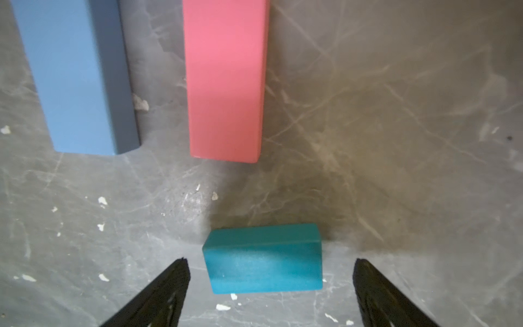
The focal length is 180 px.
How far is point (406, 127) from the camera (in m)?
0.085
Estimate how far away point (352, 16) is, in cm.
7.4
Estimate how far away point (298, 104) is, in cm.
8.4
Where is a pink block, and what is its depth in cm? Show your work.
Position in the image: (224, 25)
Edges: (186, 81), (264, 81)
Apparent size = 264 - 186 = 78 px
True size ≈ 3.0 cm
Distance from the camera = focal length * true size / apparent size = 180 * 3.0 / 78 = 6.9 cm
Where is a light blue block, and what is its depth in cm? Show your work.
Position in the image: (257, 259)
Edges: (205, 262), (321, 256)
Apparent size = sqrt((321 - 205)^2 + (262 - 256)^2) = 116 px
True size ≈ 5.8 cm
Distance from the camera = focal length * true size / apparent size = 180 * 5.8 / 116 = 9.0 cm
